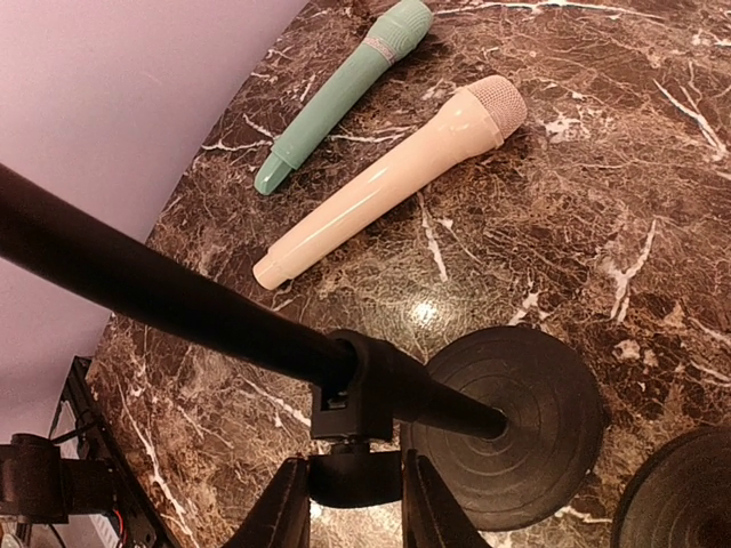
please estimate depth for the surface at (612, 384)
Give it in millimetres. I'd estimate 180 millimetres.
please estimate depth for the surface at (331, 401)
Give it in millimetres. I'd estimate 91 millimetres.
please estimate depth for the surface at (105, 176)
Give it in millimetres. I'd estimate 411 millimetres.
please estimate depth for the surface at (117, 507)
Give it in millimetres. I'd estimate 313 millimetres.
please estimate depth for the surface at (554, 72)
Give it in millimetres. I'd estimate 255 millimetres.
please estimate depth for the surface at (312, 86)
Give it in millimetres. I'd estimate 386 millimetres.
